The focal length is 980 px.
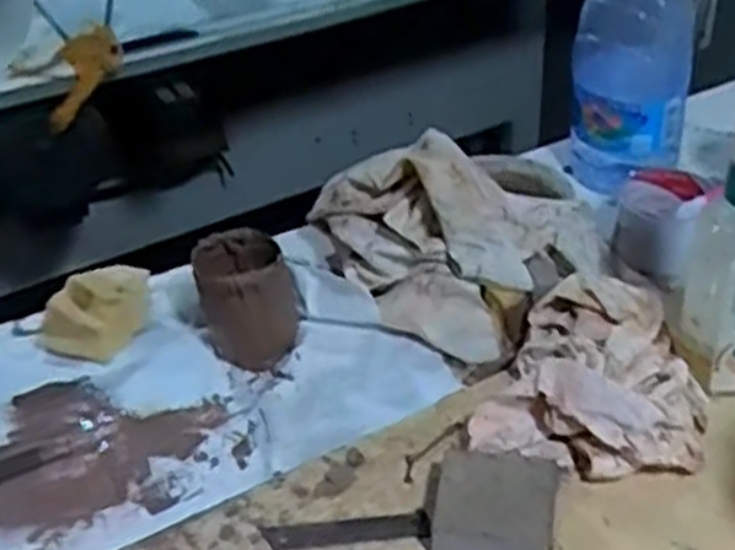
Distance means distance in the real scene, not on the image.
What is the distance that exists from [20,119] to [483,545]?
708 millimetres

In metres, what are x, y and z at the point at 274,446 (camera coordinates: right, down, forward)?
(-0.059, 0.111, 0.644)

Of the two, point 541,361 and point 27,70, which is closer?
point 541,361

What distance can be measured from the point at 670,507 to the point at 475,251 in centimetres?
22.1

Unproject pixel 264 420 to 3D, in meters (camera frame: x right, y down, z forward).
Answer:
(-0.068, 0.097, 0.665)

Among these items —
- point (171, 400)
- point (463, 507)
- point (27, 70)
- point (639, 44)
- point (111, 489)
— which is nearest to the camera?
point (463, 507)

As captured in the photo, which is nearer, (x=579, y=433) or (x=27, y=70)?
(x=579, y=433)

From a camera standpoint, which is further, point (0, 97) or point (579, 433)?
point (0, 97)

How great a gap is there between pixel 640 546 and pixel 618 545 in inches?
0.50

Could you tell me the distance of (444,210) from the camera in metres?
0.681

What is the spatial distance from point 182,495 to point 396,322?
7.63 inches

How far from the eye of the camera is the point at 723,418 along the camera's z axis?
61.9 cm

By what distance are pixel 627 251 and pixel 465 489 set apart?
0.312m

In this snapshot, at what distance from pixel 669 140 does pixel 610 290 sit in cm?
21.4

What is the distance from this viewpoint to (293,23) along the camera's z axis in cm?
111.6

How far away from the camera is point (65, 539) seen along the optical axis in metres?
0.612

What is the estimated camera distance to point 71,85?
98.4 centimetres

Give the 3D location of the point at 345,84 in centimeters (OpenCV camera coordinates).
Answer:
(-3.2, -29.7, 154.4)

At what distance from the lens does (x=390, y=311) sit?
720 mm

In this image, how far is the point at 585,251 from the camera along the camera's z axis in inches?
30.28

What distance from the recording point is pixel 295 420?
66.9cm

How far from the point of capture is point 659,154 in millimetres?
845

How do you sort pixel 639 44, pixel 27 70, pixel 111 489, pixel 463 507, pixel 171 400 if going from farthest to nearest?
pixel 27 70
pixel 639 44
pixel 171 400
pixel 111 489
pixel 463 507
